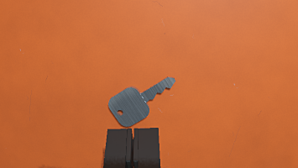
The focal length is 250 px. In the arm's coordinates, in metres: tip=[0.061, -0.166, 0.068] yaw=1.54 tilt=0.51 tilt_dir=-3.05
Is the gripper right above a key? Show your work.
Key: at (136, 102)
Going straight down, the gripper lands at: (142, 109)
Offset right in the picture ~ -0.004 m
Offset up in the picture ~ 0.005 m
Picture right, in the arm's axes = (cos(yaw), sin(yaw)) = (cos(1.54), sin(1.54)) = (0.031, 1.000)
Picture up, in the arm's axes = (-sin(yaw), cos(yaw)) = (-1.000, 0.031)
Move = offset right * picture right + offset up * picture up = -0.004 * (0.031, 1.000) + 0.005 * (-1.000, 0.031) = (-0.005, -0.004) m
Goal = tip + move = (0.061, -0.166) + (-0.005, -0.004) = (0.056, -0.170) m
Length of the move = sqrt((-0.005)**2 + (-0.004)**2) = 0.006 m
Lined up (within 0.02 m)? 0.006 < 0.02, so yes
